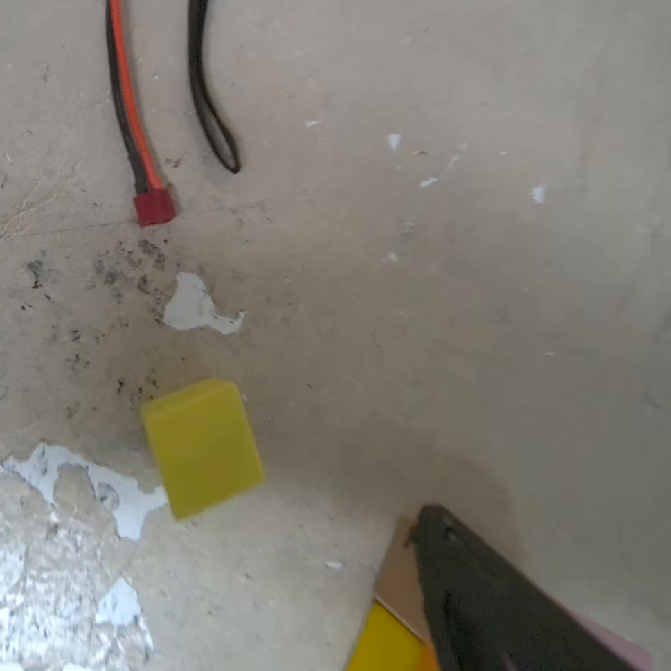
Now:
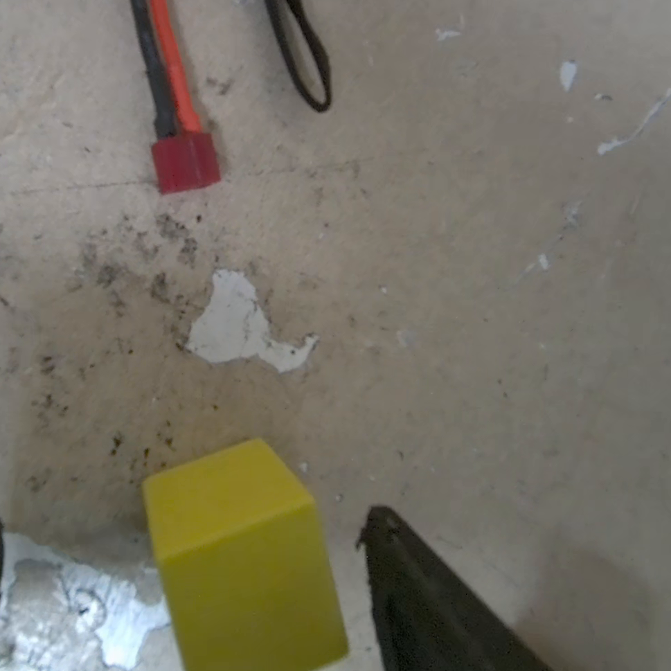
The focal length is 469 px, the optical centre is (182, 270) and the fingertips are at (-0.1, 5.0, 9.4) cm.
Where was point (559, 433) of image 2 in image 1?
[419, 371]
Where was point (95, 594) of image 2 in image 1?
[111, 487]
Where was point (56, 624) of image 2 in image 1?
[86, 508]
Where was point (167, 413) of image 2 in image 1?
[152, 363]
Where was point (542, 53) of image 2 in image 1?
[375, 129]
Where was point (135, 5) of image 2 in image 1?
[120, 120]
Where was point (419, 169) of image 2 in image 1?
[302, 203]
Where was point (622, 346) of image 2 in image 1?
[456, 310]
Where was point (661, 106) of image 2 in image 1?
[460, 155]
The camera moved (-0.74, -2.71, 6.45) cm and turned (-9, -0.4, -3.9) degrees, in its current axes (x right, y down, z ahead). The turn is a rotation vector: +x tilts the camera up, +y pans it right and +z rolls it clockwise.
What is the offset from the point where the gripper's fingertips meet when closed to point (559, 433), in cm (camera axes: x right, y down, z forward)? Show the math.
Same point in image 1: (419, 371)
Lens distortion: small
Corrected for the turn = (419, 371) rotated by (9, 0.4, 3.9) degrees = (413, 312)
Parallax in x = 413 − 559 = -146 px
Pixels from centre = 413 − 182 = 231 px
Depth = (focal length × move right − pixels from centre × move ahead) / parallax = (469 × (-0.74) − 231 × 6.45) / (-146) = (-347.06 − 1489.95) / (-146) = -1837.01 / (-146) = 12.6 cm
Right of the camera ≈ 10.2 cm
Down from the camera ≈ 4.1 cm
From the fingertips = (right, down, depth) − fingertips = (10.2, 4.1, 12.6) − (-0.1, 5.0, 9.4) = (10.3, -0.9, 3.2) cm
Between the fingers? no
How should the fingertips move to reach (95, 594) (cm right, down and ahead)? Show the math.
Same point in image 1: (111, 487)
Lens distortion: small
Corrected for the turn = (111, 487) rotated by (9, 0.4, 3.9) degrees = (107, 398)
Parallax in y = 398 − 594 = -196 px
Pixels from centre = 398 − 270 = 128 px
Depth = (focal length × move down − pixels from centre × move ahead) / parallax = (469 × (-2.71) − 128 × 6.45) / (-196) = (-1270.99 − 825.6) / (-196) = -2096.59 / (-196) = 10.7 cm
Right of the camera ≈ -2.0 cm
Down from the camera ≈ 6.9 cm
From the fingertips = (right, down, depth) − fingertips = (-2.0, 6.9, 10.7) − (-0.1, 5.0, 9.4) = (-1.9, 1.9, 1.3) cm
Between the fingers? no
